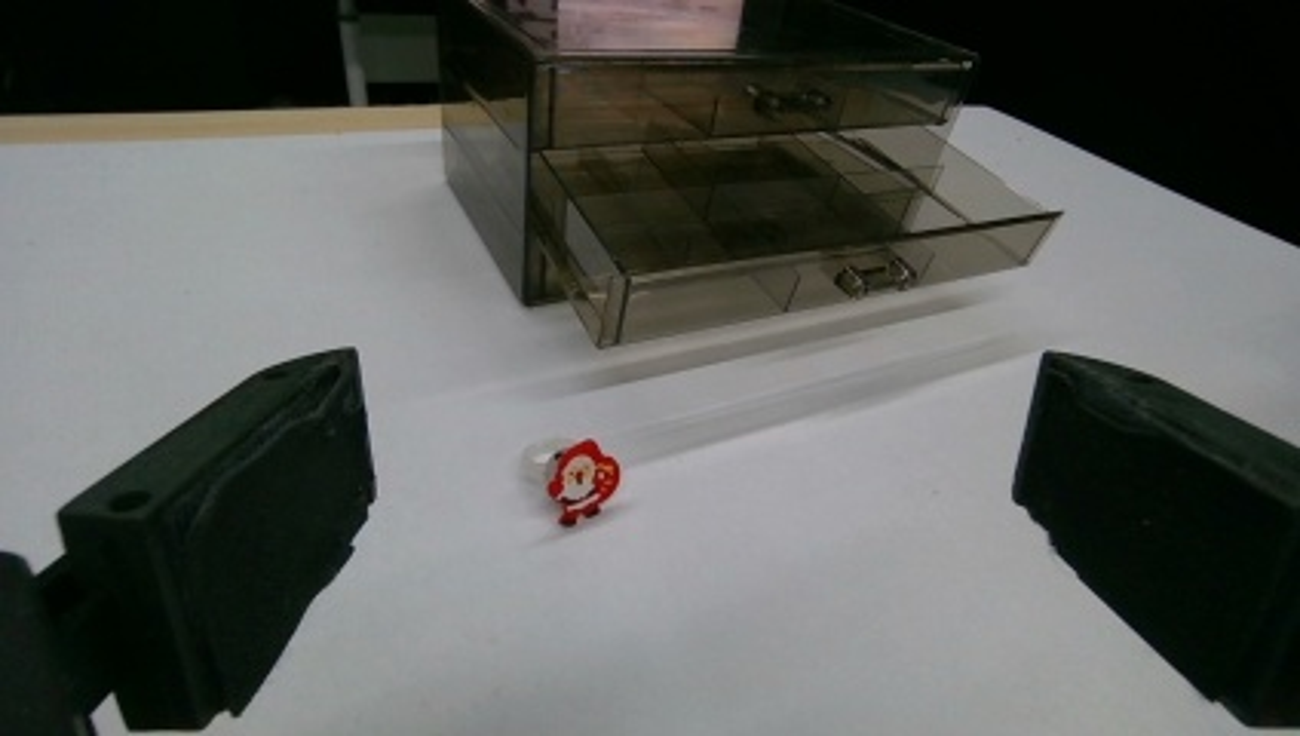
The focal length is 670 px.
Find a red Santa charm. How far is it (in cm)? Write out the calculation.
Location: (584, 479)
Endpoints: (552, 495), (615, 464)
Size in the image = √((615 - 552)² + (495 - 464)²) = 70 px
Physical size ≈ 2.2 cm
Depth = focal length × physical size / size in the image = 670 × 2.2 / 70 = 21.1 cm
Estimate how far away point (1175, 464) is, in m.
0.068
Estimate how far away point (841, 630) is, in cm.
19.2
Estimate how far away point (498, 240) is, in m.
0.304
